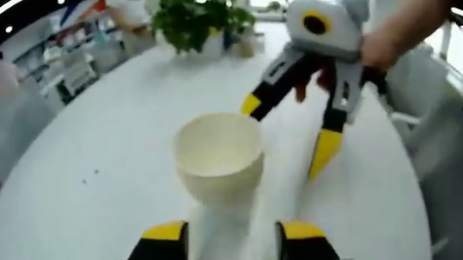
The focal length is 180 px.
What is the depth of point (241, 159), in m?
0.130
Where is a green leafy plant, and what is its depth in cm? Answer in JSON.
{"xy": [186, 21], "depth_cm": 48.0}
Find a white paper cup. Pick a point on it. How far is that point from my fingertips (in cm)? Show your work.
Where the fingertips would meet: pixel (224, 215), depth ≈ 12.4 cm
White paper cup: pixel (219, 156), depth ≈ 13.9 cm
Ahead = object depth - fingertip depth = 13.9 - 12.4 = 1.5 cm
Right of the fingertips ≈ -0.4 cm
Down from the fingertips ≈ -4.2 cm
Total distance = √(ahead² + right² + down²) = √(1.5² + (-0.4)² + (-4.2)²) = 4.5 cm
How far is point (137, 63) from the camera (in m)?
0.824
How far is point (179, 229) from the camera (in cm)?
9.7
